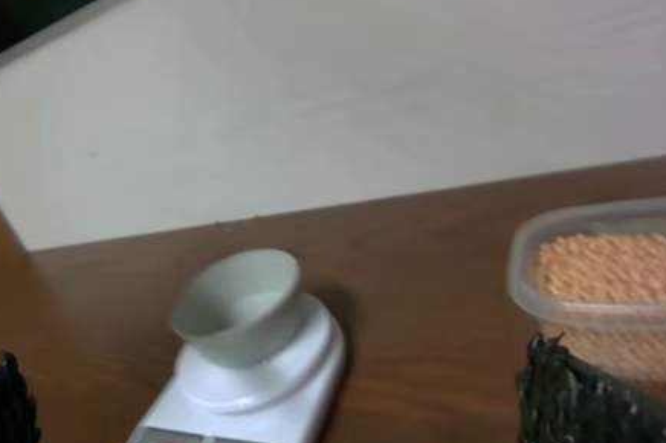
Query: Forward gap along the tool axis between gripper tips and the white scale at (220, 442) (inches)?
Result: ~7.7 in
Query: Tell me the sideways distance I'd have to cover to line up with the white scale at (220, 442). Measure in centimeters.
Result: 3.5 cm left
